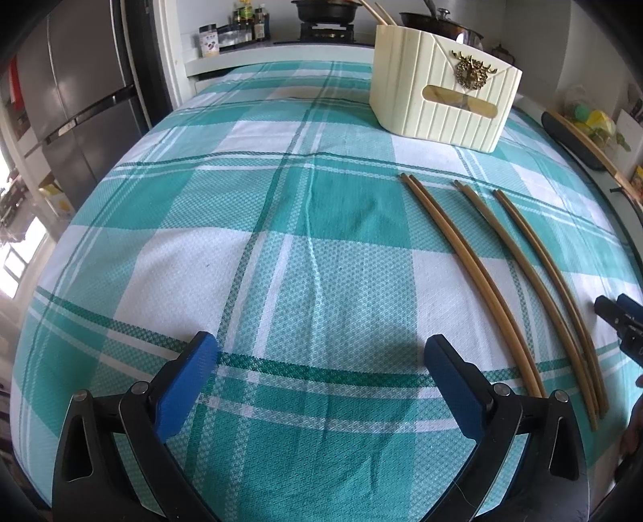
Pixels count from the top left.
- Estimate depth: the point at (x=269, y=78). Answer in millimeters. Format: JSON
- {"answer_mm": 396}
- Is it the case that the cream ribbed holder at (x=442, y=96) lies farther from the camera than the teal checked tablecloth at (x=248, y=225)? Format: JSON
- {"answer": true}
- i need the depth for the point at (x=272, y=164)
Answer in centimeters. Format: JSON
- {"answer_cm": 19.6}
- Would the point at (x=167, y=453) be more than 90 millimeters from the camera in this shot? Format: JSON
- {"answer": false}
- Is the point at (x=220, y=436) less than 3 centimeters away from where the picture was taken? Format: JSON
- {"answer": false}
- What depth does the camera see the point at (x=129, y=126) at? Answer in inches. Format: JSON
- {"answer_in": 21.7}
